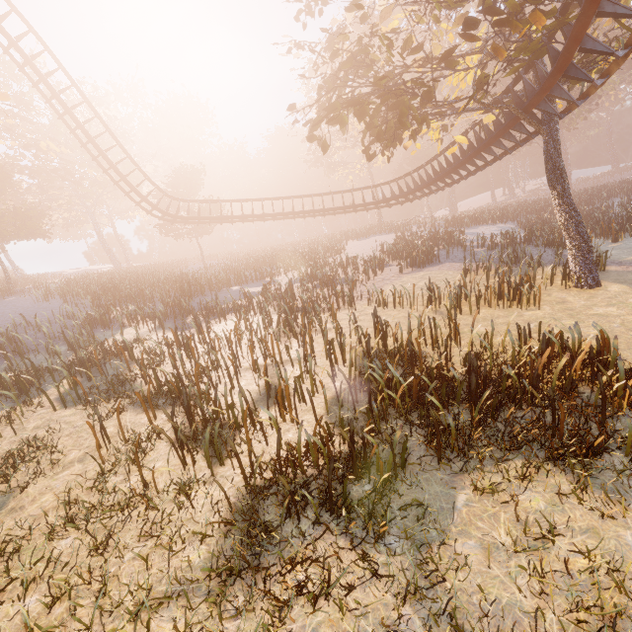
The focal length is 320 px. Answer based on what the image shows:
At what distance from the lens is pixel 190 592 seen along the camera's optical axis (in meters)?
4.13

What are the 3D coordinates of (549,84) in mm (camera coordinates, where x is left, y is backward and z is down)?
(-7217, -9766, -7156)

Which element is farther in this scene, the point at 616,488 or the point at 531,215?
the point at 531,215

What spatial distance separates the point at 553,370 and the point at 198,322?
11.5m

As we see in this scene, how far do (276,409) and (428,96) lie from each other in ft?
35.3

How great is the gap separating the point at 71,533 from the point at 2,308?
26912 millimetres

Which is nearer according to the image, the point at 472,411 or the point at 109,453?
the point at 472,411

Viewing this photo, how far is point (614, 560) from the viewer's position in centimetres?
390

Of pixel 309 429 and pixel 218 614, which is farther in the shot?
pixel 309 429

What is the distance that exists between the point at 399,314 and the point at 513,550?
9.06 m

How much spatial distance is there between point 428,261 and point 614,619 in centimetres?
1877

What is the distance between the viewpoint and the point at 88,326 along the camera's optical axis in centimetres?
1497

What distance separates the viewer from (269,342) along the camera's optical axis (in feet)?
39.6

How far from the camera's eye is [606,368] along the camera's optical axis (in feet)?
23.0

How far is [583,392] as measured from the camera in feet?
20.7

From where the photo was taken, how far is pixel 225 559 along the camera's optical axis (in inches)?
169

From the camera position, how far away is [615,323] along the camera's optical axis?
9.05 m

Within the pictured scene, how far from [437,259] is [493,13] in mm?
14406

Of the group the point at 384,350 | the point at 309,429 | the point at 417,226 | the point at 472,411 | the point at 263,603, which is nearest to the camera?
the point at 263,603

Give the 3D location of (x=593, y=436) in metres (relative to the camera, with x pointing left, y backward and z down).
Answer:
(-4.96, -5.63, 2.16)

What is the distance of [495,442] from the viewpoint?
5871mm

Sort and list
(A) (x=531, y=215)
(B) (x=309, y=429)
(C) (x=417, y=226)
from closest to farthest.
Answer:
(B) (x=309, y=429) → (A) (x=531, y=215) → (C) (x=417, y=226)

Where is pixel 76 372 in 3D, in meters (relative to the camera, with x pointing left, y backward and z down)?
(8.61, -11.36, 2.04)
